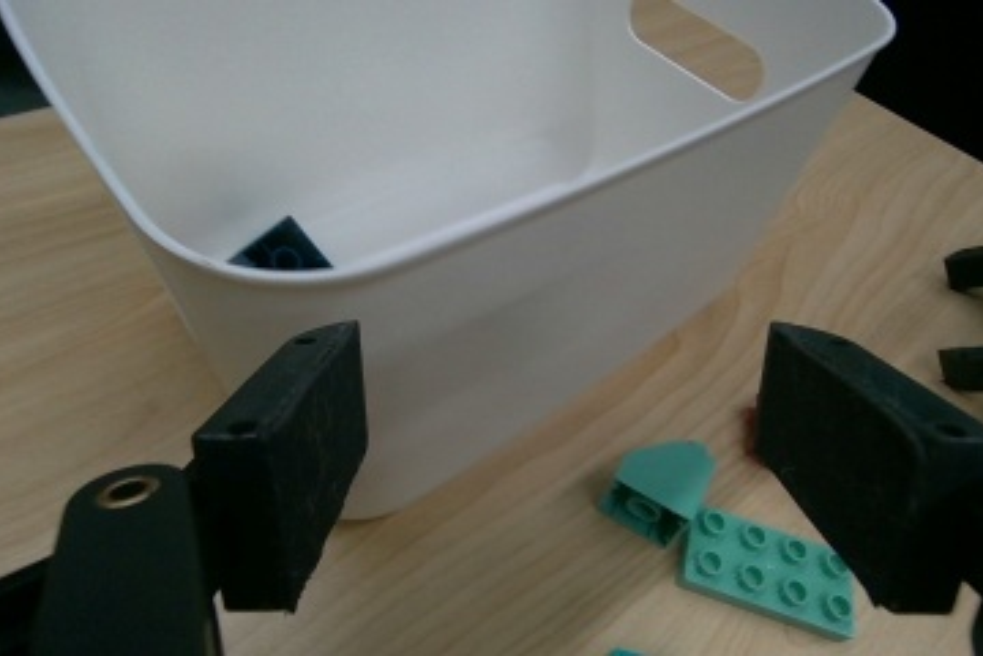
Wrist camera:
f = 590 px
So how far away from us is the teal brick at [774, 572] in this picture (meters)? 0.223 m
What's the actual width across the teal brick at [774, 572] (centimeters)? 3.1 cm
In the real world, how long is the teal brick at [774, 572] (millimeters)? 60 mm
